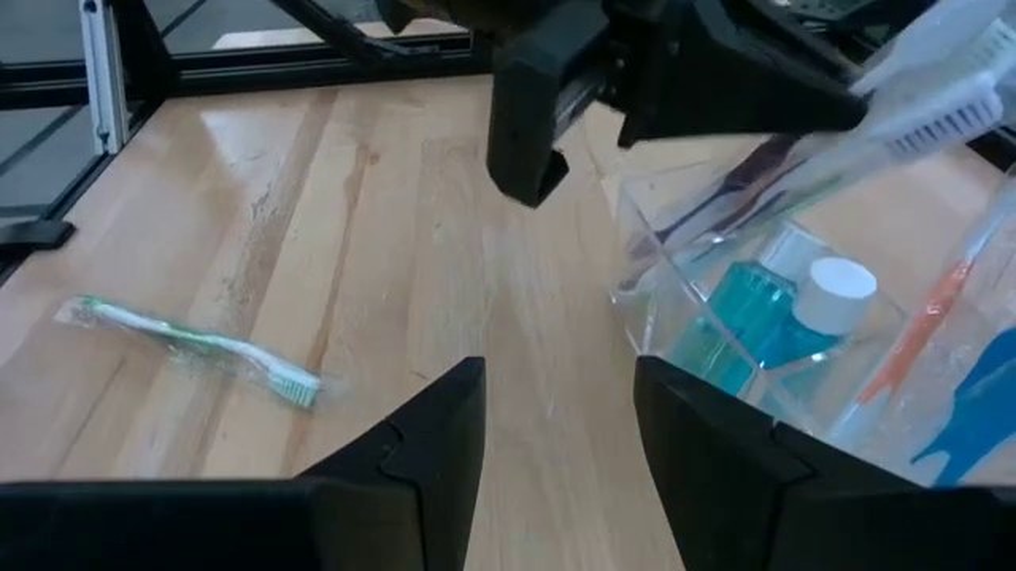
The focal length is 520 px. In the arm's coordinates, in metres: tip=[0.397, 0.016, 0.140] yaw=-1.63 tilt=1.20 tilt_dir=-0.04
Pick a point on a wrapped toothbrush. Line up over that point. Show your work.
Wrapped toothbrush: at (929, 108)
Going straight down, the gripper lands: below the picture
Gap right in the picture ≈ 0.122 m
Gap up in the picture ≈ 0.087 m
Picture right, in the arm's axes = (cos(yaw), sin(yaw)) = (cos(-1.63), sin(-1.63)) = (-0.059, -0.998)
Picture up, in the arm's axes = (-sin(yaw), cos(yaw)) = (0.998, -0.059)
Move = gap right × picture right + gap up × picture up = 0.122 × (-0.059, -0.998) + 0.087 × (0.998, -0.059) = (0.080, -0.127) m
Goal = tip + move = (0.397, 0.016) + (0.080, -0.127) = (0.477, -0.111) m
Distance to move = √(0.080² + (-0.127)²) = 0.150 m
Already lined up (within 0.02 m)? 0.150 ≥ 0.02, so no
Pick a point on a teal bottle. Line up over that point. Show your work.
Teal bottle: at (746, 310)
Going straight down, the gripper lands: below the picture
Gap right in the picture ≈ 0.087 m
Gap up in the picture ≈ 0.089 m
Picture right, in the arm's axes = (cos(yaw), sin(yaw)) = (cos(-1.63), sin(-1.63)) = (-0.059, -0.998)
Picture up, in the arm's axes = (-sin(yaw), cos(yaw)) = (0.998, -0.059)
Move = gap right × picture right + gap up × picture up = 0.087 × (-0.059, -0.998) + 0.089 × (0.998, -0.059) = (0.084, -0.092) m
Goal = tip + move = (0.397, 0.016) + (0.084, -0.092) = (0.481, -0.076) m
Distance to move = √(0.084² + (-0.092)²) = 0.125 m
Already lined up (within 0.02 m)? 0.125 ≥ 0.02, so no
